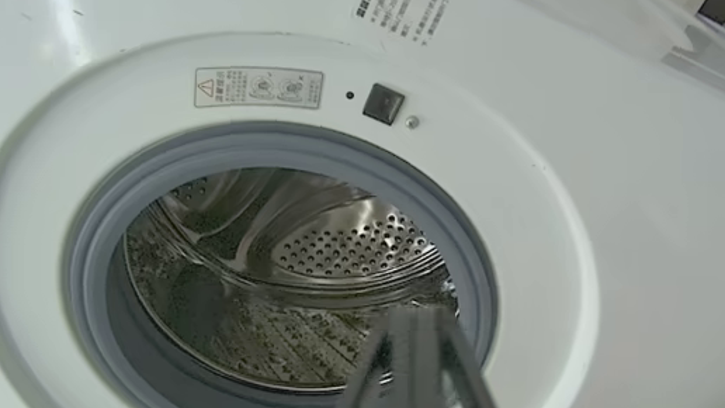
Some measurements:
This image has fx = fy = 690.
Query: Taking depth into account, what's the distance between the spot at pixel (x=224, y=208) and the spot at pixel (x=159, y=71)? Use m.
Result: About 0.513 meters.
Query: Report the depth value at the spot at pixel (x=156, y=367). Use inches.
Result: About 24.7 inches.
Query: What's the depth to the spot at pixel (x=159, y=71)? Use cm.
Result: About 45.9 centimeters.
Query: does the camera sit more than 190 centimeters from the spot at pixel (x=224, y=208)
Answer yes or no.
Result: No.
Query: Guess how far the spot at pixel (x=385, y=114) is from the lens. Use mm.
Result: About 469 millimeters.
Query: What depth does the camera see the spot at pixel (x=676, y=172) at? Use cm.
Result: About 45.8 centimeters.
